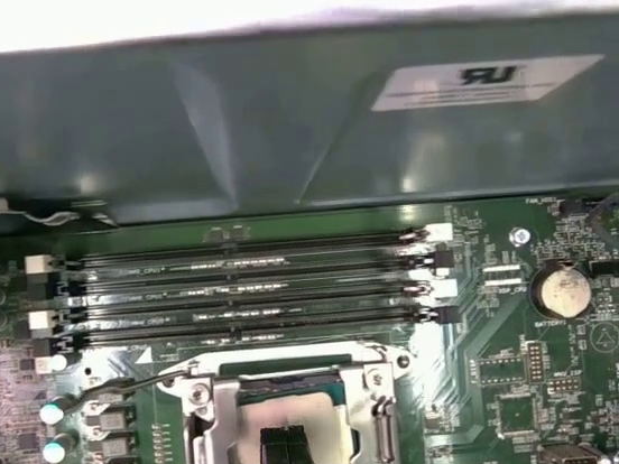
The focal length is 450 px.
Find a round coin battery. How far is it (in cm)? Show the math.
Pixel: (560, 288)
Opposite edges: (538, 271), (582, 312)
Apparent span = √((582 − 538)² + (312 − 271)²) = 60 px
Actual span ≈ 2.3 cm
Depth = focal length × actual span ÷ apparent span = 450 × 2.3 ÷ 60 = 17.2 cm
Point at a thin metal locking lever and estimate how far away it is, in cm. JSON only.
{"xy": [131, 383], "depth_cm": 17.7}
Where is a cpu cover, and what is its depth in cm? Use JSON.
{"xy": [211, 409], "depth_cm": 17.4}
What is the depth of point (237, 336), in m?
0.18
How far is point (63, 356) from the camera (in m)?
0.17
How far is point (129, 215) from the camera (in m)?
0.17
